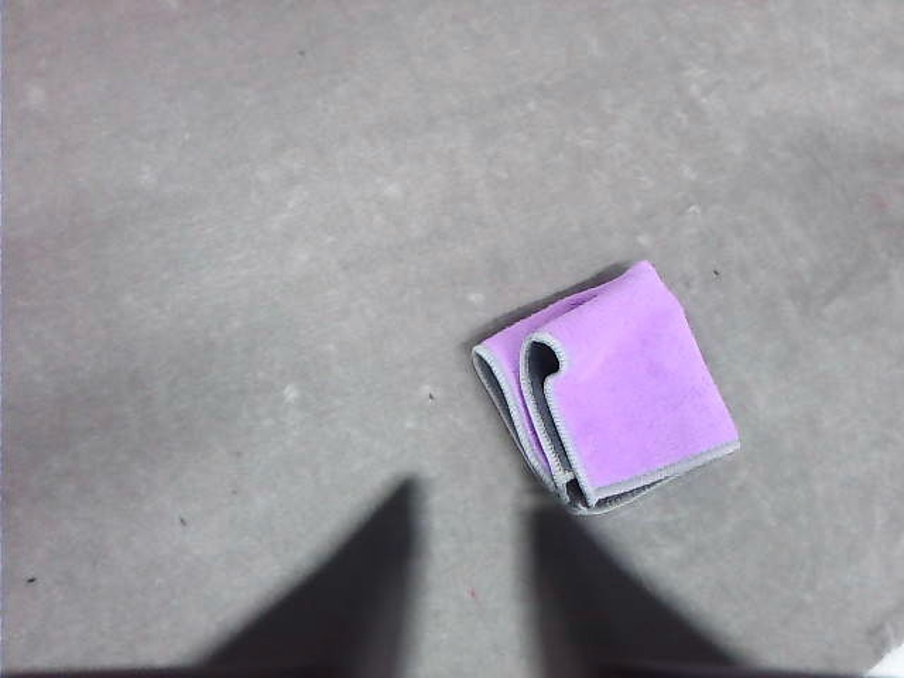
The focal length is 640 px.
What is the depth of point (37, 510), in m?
0.326
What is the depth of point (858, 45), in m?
0.537
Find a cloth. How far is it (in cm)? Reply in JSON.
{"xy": [603, 391], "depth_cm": 39.1}
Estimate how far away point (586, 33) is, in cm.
48.2
